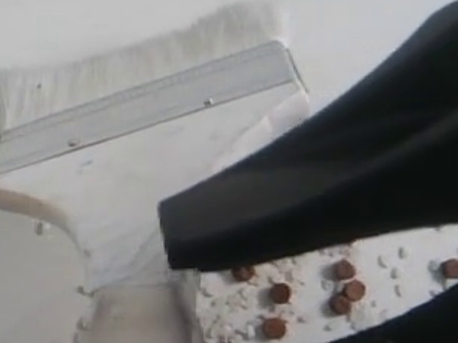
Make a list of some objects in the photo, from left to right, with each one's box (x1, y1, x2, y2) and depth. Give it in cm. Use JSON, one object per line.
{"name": "brown pellet", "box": [260, 318, 287, 340], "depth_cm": 26.4}
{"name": "brown pellet", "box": [268, 283, 292, 304], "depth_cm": 26.7}
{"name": "brown pellet", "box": [329, 295, 352, 316], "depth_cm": 27.0}
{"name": "brown pellet", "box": [332, 259, 356, 280], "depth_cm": 27.3}
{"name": "brown pellet", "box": [341, 280, 367, 303], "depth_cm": 27.2}

